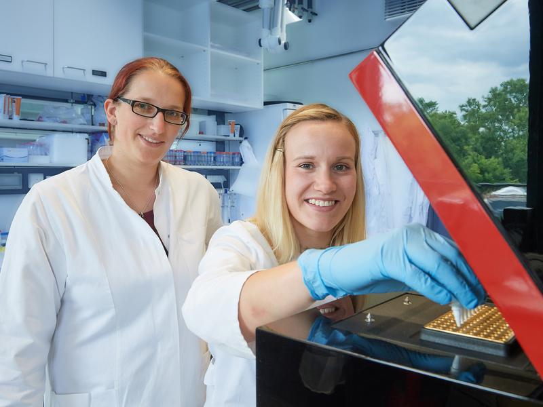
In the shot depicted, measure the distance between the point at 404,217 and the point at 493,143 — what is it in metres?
3.15

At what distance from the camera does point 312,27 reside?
439 cm

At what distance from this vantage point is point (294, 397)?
629mm

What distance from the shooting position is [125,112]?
4.60ft

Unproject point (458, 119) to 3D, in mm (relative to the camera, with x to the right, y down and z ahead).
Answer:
(204, -92, 500)

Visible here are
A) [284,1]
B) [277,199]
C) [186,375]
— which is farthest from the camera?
[284,1]

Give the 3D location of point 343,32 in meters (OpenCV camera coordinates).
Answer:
(0.65, -1.56, 4.18)

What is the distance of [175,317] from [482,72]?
110 cm

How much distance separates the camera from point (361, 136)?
3795 millimetres

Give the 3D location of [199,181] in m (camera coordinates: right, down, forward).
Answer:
(-0.26, -0.08, 1.65)

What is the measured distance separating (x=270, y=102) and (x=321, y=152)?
3.21 meters

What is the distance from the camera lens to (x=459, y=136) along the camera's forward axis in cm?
49

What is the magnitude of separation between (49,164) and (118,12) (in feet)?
3.43

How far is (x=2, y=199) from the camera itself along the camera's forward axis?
275 centimetres

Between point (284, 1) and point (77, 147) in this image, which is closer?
point (77, 147)

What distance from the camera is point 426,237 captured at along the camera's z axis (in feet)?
1.94

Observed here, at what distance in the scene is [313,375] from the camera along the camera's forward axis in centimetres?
60

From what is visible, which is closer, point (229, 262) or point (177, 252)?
point (229, 262)

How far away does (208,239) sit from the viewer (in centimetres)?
161

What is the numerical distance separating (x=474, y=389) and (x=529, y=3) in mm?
408

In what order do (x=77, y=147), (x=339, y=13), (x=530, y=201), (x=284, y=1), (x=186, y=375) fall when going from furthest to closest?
1. (x=339, y=13)
2. (x=284, y=1)
3. (x=77, y=147)
4. (x=186, y=375)
5. (x=530, y=201)

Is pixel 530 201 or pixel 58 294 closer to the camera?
pixel 530 201

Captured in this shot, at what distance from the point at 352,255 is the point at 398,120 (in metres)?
0.23
